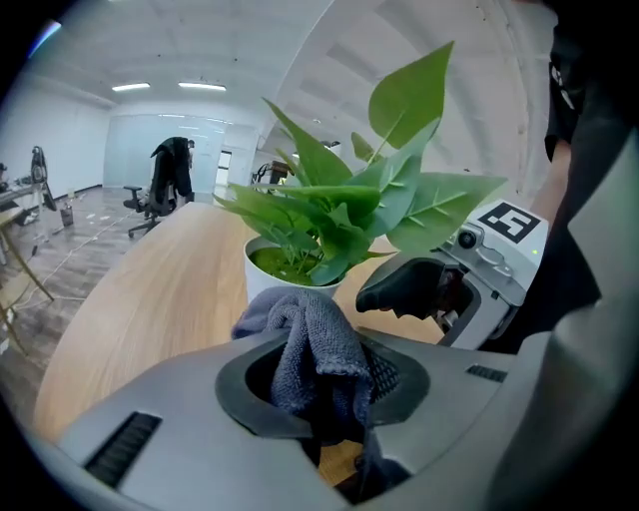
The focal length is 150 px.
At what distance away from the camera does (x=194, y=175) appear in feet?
10.939

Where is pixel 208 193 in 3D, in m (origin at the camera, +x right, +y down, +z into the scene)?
(-3.324, -1.876, 3.816)

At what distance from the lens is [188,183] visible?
1317 mm

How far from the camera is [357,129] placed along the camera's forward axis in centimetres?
402.1

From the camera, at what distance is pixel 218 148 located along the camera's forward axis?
3509mm

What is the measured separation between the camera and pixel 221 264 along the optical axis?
26.6 centimetres

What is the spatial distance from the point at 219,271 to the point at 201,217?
1.096ft

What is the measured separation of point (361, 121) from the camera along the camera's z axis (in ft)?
11.738

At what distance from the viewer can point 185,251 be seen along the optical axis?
257 millimetres

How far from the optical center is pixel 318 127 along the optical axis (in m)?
4.344

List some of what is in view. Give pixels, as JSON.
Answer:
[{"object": "bunched grey cloth", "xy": [311, 344]}, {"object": "white pot", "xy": [271, 277]}]

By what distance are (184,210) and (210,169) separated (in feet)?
15.745

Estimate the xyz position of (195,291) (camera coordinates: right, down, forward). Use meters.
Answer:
(-0.185, 0.056, 0.188)
